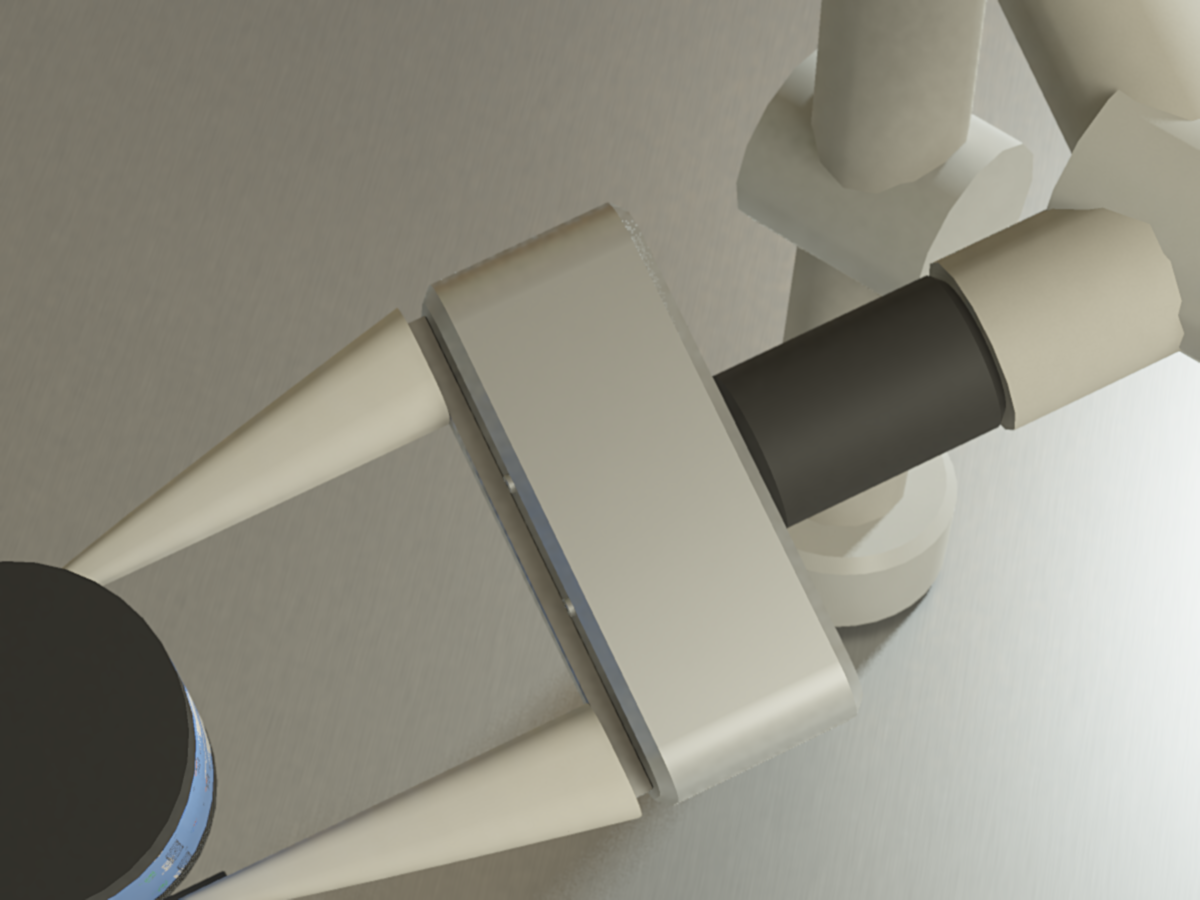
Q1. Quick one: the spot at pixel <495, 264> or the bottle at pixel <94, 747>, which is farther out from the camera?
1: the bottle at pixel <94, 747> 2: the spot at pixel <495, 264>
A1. 2

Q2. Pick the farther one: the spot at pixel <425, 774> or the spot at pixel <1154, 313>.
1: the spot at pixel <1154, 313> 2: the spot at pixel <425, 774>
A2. 2

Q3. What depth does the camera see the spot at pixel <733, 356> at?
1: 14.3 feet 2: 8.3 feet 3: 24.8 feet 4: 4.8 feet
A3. 4

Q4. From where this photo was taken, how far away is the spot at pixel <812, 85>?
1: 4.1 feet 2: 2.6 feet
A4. 1

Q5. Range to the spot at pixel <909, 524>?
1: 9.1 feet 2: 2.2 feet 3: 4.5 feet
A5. 3

